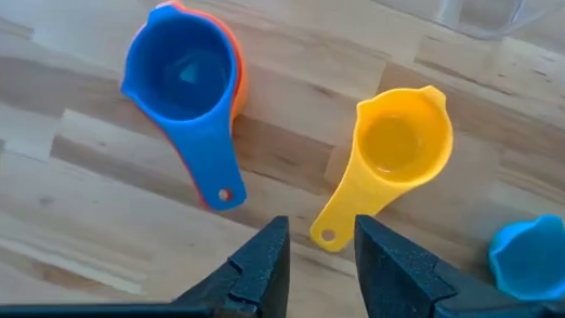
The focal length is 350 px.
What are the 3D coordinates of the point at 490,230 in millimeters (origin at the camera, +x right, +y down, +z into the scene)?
(175, 61, 287)

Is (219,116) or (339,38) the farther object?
(339,38)

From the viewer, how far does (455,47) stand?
0.293 m

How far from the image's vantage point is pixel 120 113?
12.08 inches

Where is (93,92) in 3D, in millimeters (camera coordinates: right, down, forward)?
(-163, -57, 308)

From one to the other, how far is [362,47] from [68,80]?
254mm

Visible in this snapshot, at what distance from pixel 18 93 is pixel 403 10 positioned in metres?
0.338

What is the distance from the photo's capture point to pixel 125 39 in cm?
30.8

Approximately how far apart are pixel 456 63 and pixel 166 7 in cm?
23.1

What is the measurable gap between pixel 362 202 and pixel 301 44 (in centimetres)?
14.2

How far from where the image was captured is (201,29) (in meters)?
0.254

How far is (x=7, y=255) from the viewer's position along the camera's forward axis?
1.012ft

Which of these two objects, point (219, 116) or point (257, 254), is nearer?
point (257, 254)

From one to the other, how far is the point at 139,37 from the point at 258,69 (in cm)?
9.6

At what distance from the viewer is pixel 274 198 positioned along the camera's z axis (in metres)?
0.298

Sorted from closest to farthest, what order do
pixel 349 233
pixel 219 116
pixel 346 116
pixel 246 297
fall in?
pixel 246 297, pixel 219 116, pixel 349 233, pixel 346 116

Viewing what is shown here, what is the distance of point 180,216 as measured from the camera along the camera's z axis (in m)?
0.301

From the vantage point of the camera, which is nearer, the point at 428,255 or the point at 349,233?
the point at 428,255

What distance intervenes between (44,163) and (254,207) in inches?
7.36

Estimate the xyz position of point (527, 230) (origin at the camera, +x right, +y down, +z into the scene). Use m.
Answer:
(0.184, 0.054, 0.254)

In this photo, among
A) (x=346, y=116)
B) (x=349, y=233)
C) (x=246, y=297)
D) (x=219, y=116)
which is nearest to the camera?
(x=246, y=297)

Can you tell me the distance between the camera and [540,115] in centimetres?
28.8

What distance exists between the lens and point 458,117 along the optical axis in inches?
11.48
